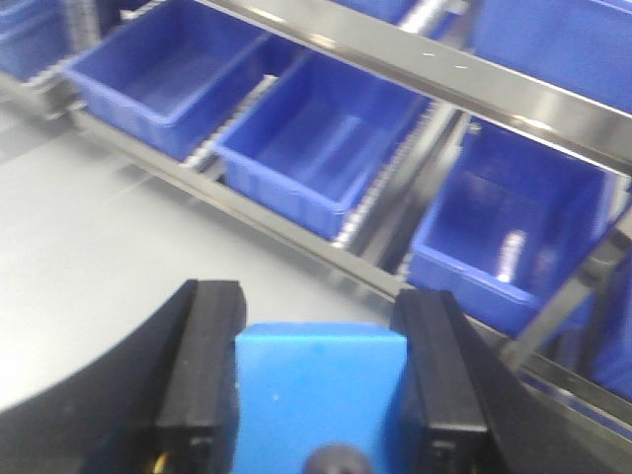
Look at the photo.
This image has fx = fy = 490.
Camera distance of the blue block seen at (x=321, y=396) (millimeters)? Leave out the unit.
100

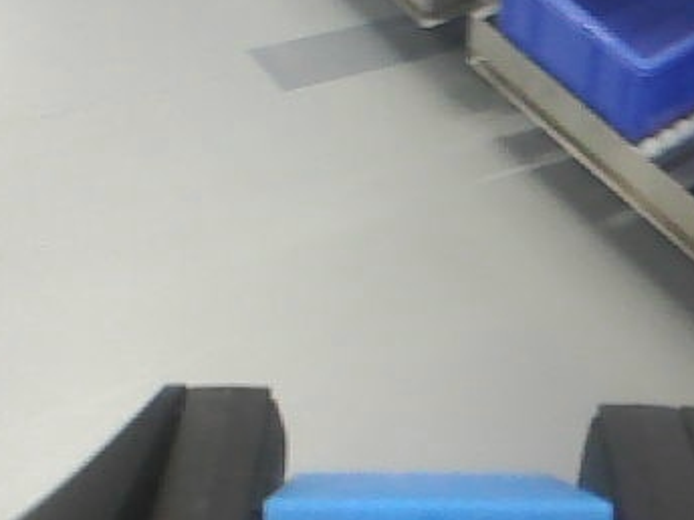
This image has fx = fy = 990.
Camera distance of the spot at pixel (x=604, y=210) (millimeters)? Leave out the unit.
1659

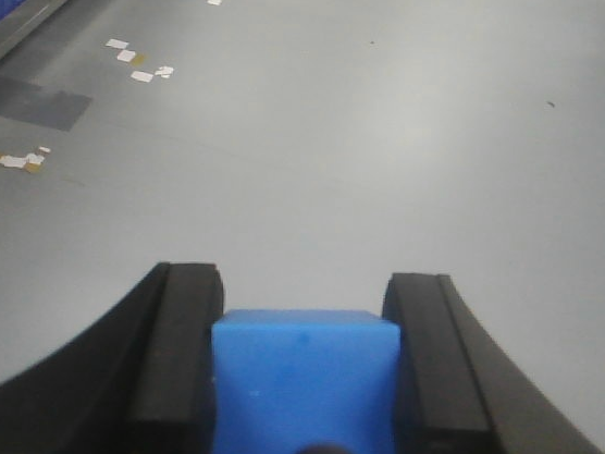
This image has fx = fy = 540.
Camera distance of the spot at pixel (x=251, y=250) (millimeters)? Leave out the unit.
1314

